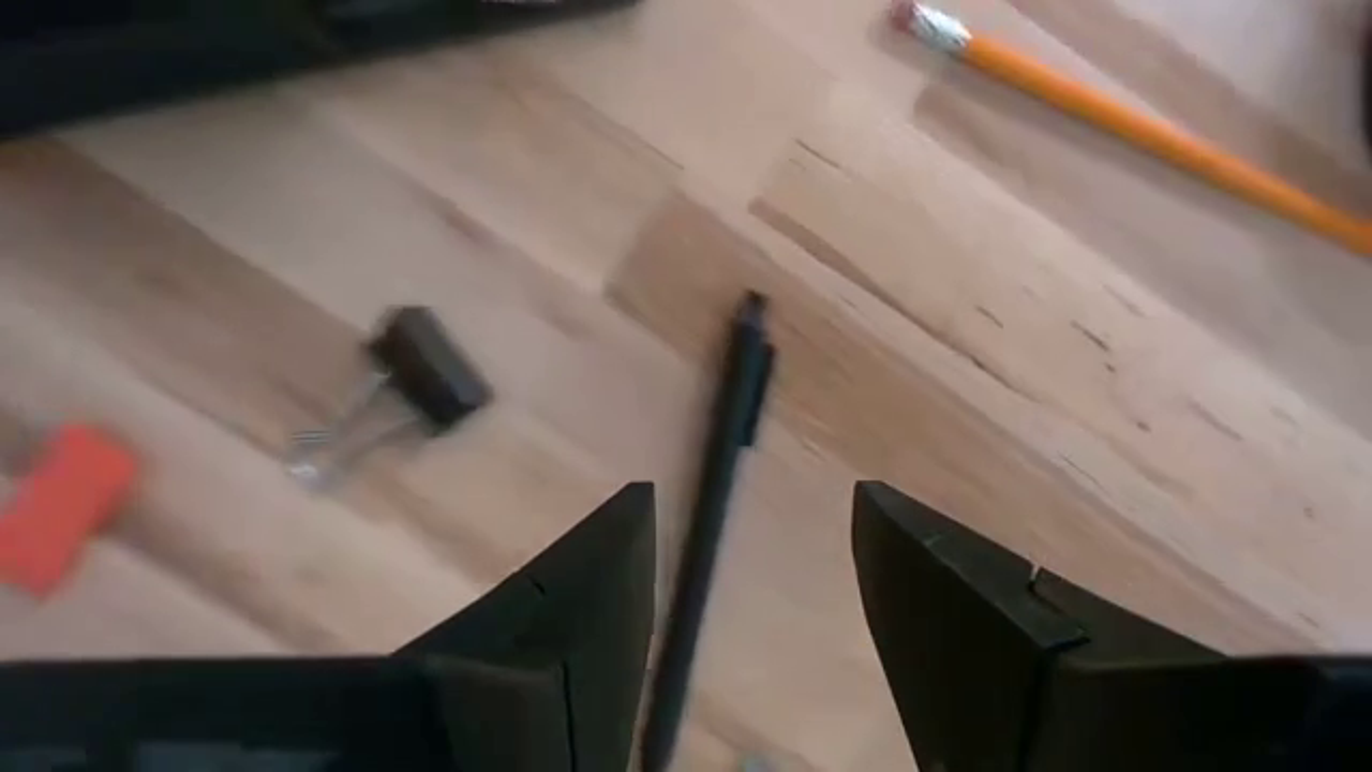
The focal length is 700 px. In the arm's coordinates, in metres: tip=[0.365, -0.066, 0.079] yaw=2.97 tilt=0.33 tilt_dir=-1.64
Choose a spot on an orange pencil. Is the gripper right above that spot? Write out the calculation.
Orange pencil: pixel (1298, 200)
Spot straight below the gripper: (748, 446)
Offset right in the picture ≈ 0.159 m
Offset up in the picture ≈ 0.071 m
Picture right, in the arm's axes = (cos(yaw), sin(yaw)) = (cos(2.97), sin(2.97)) = (-0.985, 0.171)
Picture up, in the arm's axes = (-sin(yaw), cos(yaw)) = (-0.171, -0.985)
Move = offset right × picture right + offset up × picture up = 0.159 × (-0.985, 0.171) + 0.071 × (-0.171, -0.985) = (-0.169, -0.043) m
Goal = tip + move = (0.365, -0.066) + (-0.169, -0.043) = (0.196, -0.109) m
Length of the move = √((-0.169)² + (-0.043)²) = 0.174 m
Lined up (within 0.02 m)? 0.174 ≥ 0.02, so no
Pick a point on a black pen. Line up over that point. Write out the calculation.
Black pen: pixel (744, 374)
Spot straight below the gripper: (748, 446)
Offset right in the picture ≈ -0.001 m
Offset up in the picture ≈ 0.020 m
Picture right, in the arm's axes = (cos(yaw), sin(yaw)) = (cos(2.97), sin(2.97)) = (-0.985, 0.171)
Picture up, in the arm's axes = (-sin(yaw), cos(yaw)) = (-0.171, -0.985)
Move = offset right × picture right + offset up × picture up = -0.001 × (-0.985, 0.171) + 0.020 × (-0.171, -0.985) = (-0.002, -0.020) m
Goal = tip + move = (0.365, -0.066) + (-0.002, -0.020) = (0.363, -0.086) m
Length of the move = √((-0.002)² + (-0.020)²) = 0.02010 m
Lined up to begin with (within 0.02 m)? 0.02010 ≥ 0.02, so no
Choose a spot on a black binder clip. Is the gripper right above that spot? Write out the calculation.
Black binder clip: pixel (421, 372)
Spot straight below the gripper: (748, 446)
Offset right in the picture ≈ -0.088 m
Offset up in the picture ≈ 0.020 m
Picture right, in the arm's axes = (cos(yaw), sin(yaw)) = (cos(2.97), sin(2.97)) = (-0.985, 0.171)
Picture up, in the arm's axes = (-sin(yaw), cos(yaw)) = (-0.171, -0.985)
Move = offset right × picture right + offset up × picture up = -0.088 × (-0.985, 0.171) + 0.020 × (-0.171, -0.985) = (0.083, -0.035) m
Goal = tip + move = (0.365, -0.066) + (0.083, -0.035) = (0.448, -0.101) m
Length of the move = √(0.083² + (-0.035)²) = 0.090 m
Lined up (within 0.02 m)? 0.090 ≥ 0.02, so no
